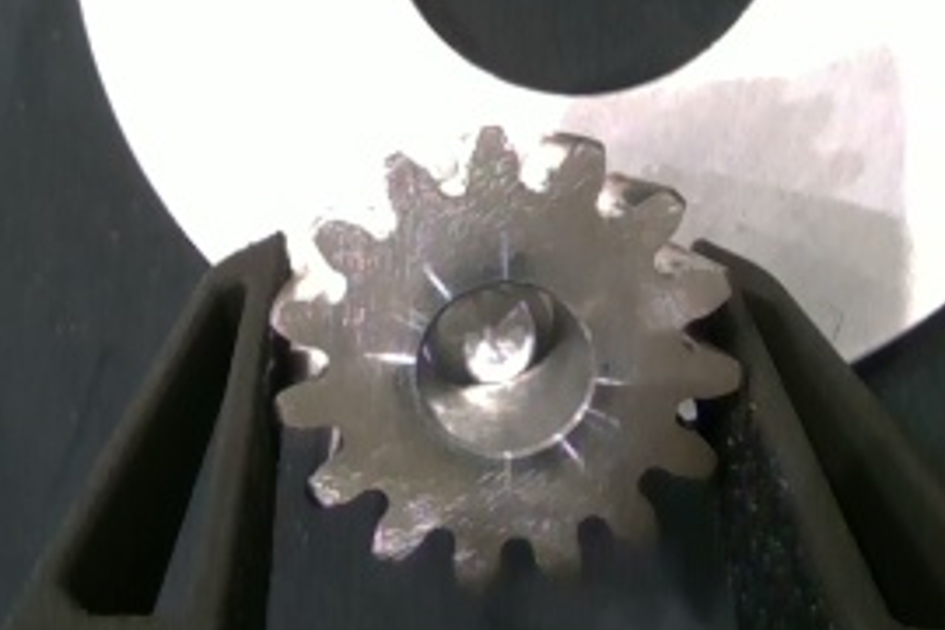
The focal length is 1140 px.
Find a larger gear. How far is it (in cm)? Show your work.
Location: (502, 390)
Endpoints: (479, 135), (528, 545)
Size in the image = sqrt((528 - 479)^2 + (545 - 135)^2) = 413 px
Actual size ≈ 3.7 cm
Distance = focal length * actual size / size in the image = 1140 * 3.7 / 413 = 10.2 cm
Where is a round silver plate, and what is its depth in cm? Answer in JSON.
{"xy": [866, 138], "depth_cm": 14.5}
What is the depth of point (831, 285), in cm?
14.8
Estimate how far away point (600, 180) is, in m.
0.098
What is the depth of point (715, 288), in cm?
9.9
